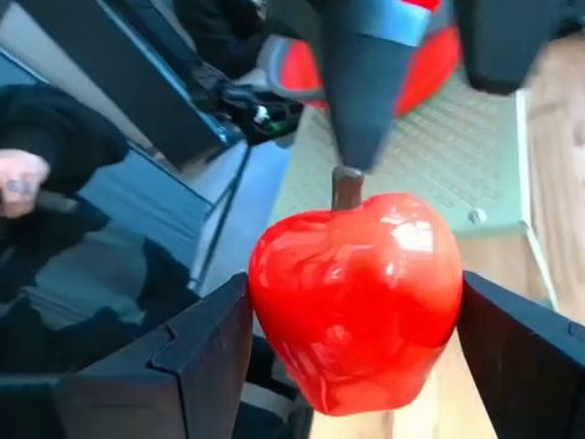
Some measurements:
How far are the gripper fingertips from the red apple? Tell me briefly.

My estimate: 2.5 cm.

